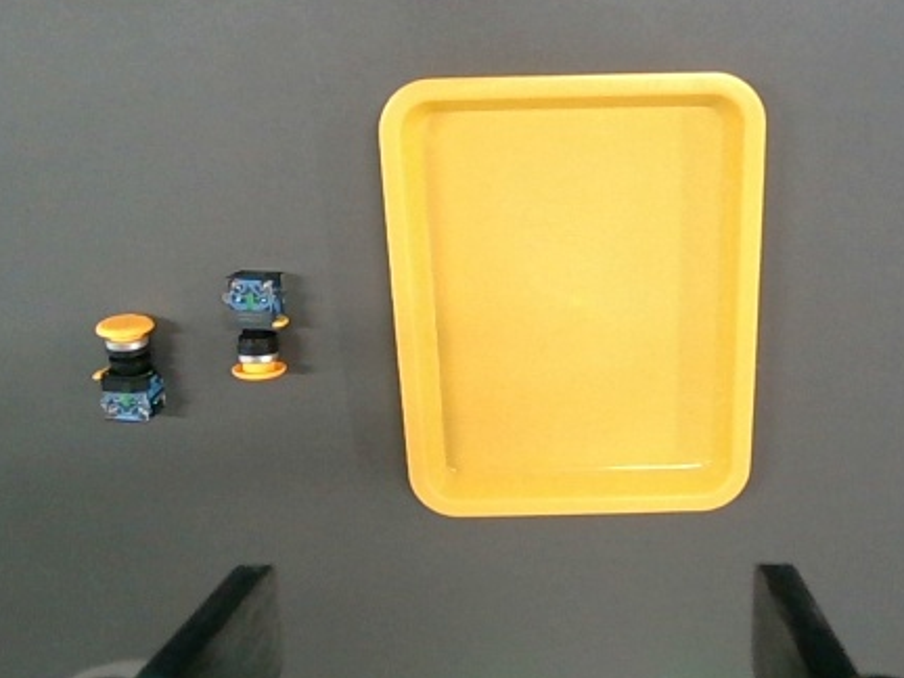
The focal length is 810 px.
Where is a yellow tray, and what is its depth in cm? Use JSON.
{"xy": [570, 86], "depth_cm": 54.5}
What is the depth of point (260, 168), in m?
0.592
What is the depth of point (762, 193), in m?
0.566
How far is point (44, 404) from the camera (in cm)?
64.6
